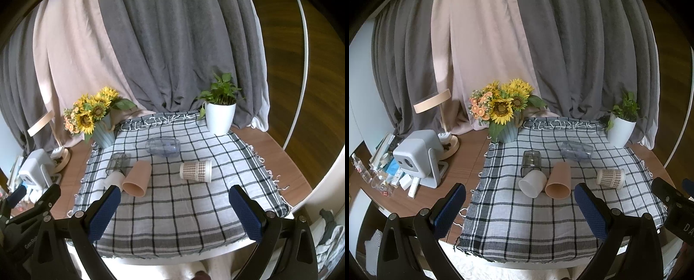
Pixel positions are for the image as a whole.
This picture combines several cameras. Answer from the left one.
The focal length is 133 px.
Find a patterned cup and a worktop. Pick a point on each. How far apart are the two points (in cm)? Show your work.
Patterned cup: pixel (196, 171), depth ≈ 37.1 cm
Worktop: pixel (280, 155), depth ≈ 44.0 cm
Gap in the image plane ≈ 40.0 cm
Depth gap = 44.0 - 37.1 = 6.9 cm
Total distance = sqrt(gap in the image plane^2 + depth gap^2) = sqrt(40.0^2 + 6.9^2) = 40.6 cm
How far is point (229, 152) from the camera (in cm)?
48.3
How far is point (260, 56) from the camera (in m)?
0.384
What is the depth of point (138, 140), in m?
0.603
